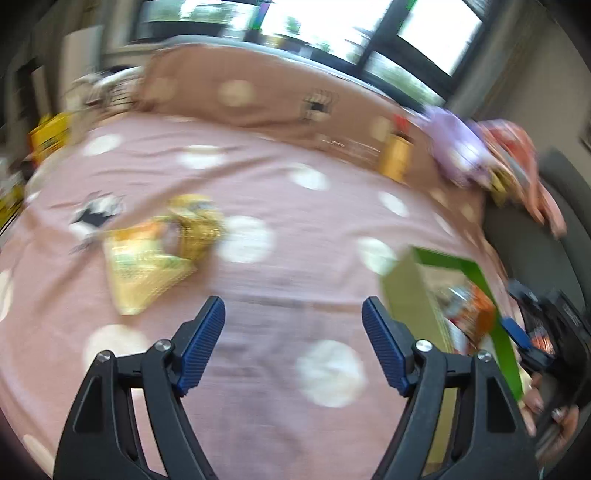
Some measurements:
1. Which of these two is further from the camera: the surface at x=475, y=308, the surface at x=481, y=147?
The surface at x=481, y=147
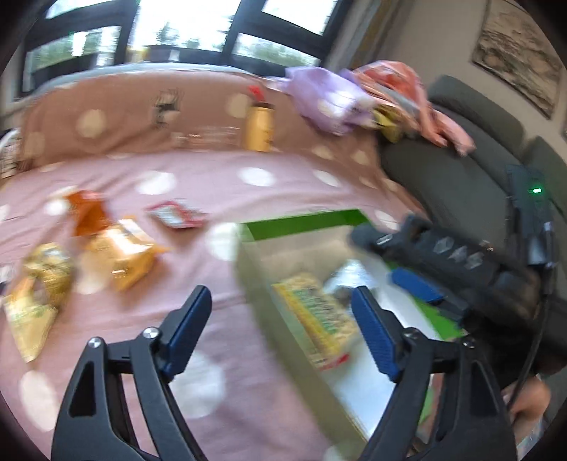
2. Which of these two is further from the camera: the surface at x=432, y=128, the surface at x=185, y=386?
The surface at x=432, y=128
